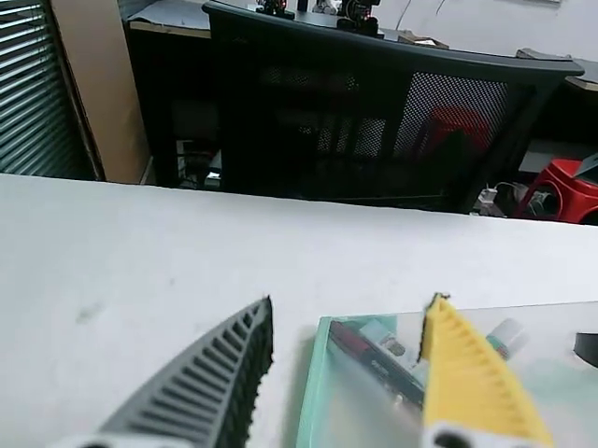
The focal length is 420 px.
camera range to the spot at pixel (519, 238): 18.8 inches.
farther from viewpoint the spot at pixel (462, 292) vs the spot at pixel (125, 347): The spot at pixel (462, 292).
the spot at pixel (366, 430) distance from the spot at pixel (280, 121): 19.8 inches.
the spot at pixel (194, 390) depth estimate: 3.8 inches.
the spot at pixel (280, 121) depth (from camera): 26.5 inches.
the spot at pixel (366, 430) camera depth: 10.4 inches.
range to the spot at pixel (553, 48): 72.9 inches.
